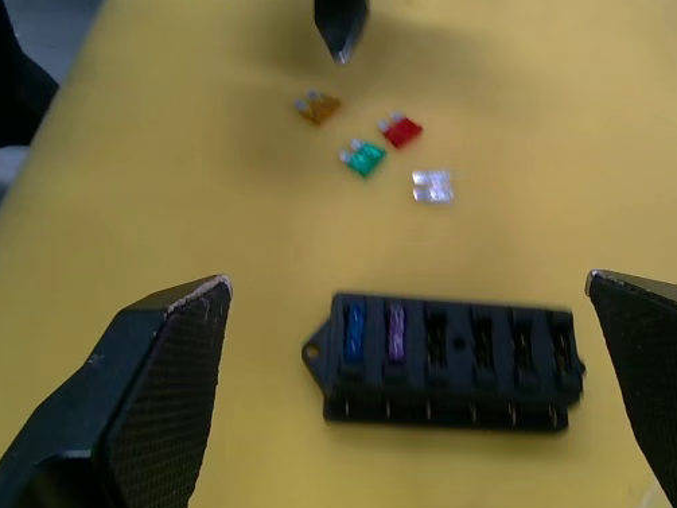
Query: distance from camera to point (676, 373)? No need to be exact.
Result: 74mm
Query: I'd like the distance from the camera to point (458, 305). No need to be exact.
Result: 196mm
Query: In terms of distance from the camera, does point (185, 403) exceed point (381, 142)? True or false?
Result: False
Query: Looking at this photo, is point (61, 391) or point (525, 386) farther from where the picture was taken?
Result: Point (525, 386)
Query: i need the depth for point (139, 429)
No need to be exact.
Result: 65mm
